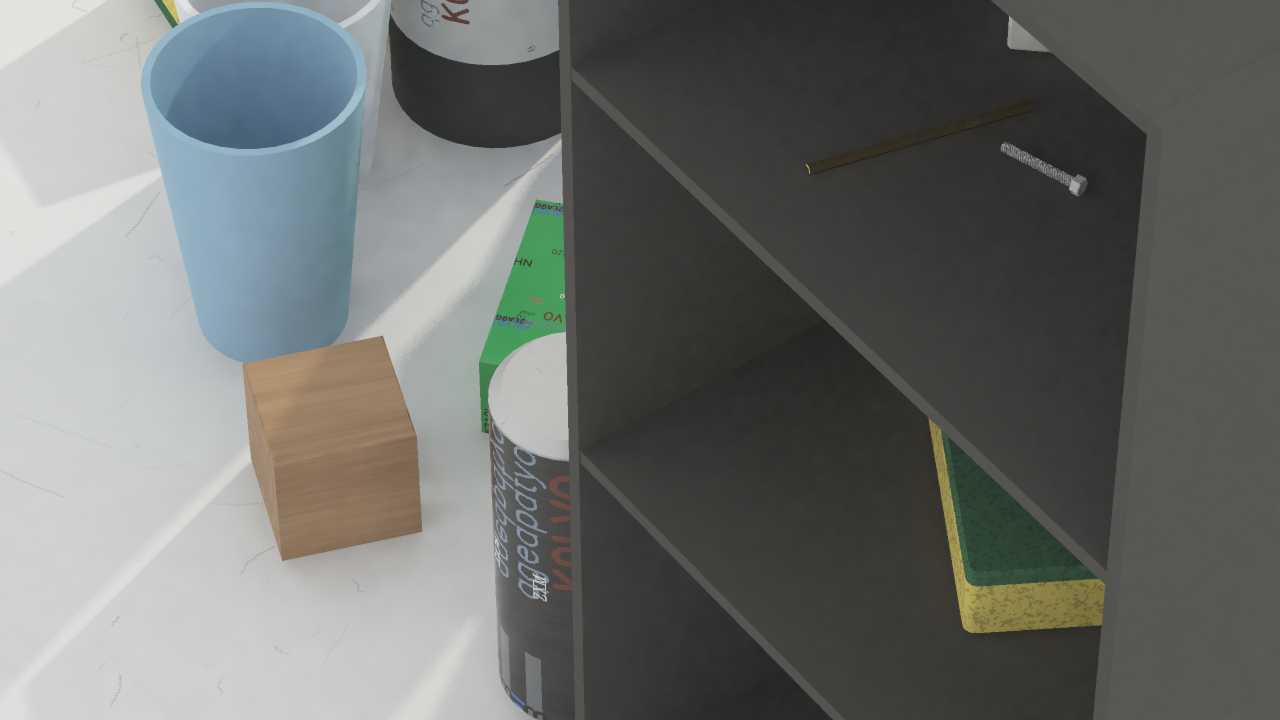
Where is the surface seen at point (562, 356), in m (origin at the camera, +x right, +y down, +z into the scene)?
(-0.023, -0.001, 1.512)

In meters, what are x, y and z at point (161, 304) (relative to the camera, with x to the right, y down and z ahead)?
(-0.164, -0.019, 1.716)

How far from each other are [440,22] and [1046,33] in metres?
0.62

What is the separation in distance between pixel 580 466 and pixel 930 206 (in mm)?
192

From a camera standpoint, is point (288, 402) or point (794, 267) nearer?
point (794, 267)

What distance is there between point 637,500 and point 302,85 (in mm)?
292

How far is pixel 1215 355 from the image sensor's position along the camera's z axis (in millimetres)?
1178

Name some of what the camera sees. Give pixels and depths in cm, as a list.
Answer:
- bolt (1047, 169): 131.2 cm

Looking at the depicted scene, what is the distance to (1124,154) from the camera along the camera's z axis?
132.0 cm

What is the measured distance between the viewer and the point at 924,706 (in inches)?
54.60

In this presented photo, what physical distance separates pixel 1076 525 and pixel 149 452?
0.52m

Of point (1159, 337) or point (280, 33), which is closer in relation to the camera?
point (1159, 337)

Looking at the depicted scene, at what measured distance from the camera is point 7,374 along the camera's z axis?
1694 millimetres

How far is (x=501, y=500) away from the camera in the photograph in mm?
1521

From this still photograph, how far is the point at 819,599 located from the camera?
4.640 ft

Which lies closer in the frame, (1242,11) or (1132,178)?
(1242,11)

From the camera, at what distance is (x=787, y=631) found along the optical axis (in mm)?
1406

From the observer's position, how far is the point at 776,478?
4.746 ft
